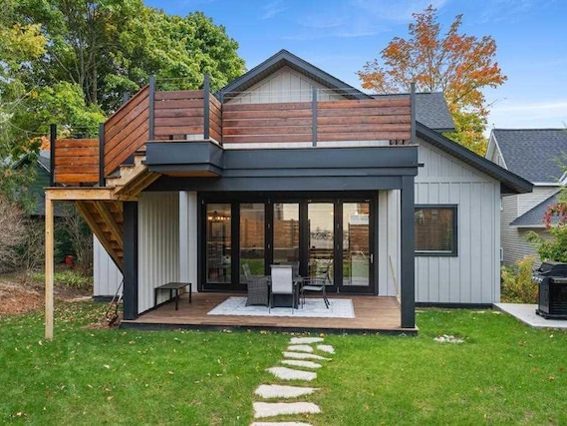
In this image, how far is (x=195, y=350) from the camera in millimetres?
5813

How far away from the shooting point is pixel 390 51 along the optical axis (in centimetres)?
2123

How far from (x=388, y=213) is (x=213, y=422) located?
7105 mm

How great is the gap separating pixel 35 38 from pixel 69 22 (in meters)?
3.98

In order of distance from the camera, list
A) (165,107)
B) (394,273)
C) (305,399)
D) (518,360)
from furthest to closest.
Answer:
(394,273)
(165,107)
(518,360)
(305,399)

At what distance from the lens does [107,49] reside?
52.5 feet

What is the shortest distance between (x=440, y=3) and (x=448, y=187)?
1500 cm

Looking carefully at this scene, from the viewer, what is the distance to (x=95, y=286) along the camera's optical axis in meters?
10.1

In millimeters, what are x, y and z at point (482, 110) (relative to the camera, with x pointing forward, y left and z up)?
(20690, -9171, 4725)

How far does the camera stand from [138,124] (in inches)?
263

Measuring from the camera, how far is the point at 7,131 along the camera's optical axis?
11.9 metres

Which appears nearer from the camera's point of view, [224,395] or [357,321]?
[224,395]

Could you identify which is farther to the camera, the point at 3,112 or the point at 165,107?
the point at 3,112

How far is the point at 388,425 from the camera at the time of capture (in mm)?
3781

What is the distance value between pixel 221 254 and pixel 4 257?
15.3ft

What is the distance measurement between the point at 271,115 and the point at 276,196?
373cm

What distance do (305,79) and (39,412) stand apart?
8.61 m

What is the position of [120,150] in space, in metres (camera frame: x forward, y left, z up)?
(6.76, 2.49, 0.96)

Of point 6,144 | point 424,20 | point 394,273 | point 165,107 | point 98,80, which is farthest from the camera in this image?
point 424,20

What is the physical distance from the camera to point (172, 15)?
19.7 m

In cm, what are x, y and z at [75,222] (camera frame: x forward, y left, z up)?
(1332, 628, -30)

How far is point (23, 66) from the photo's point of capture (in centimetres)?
1472
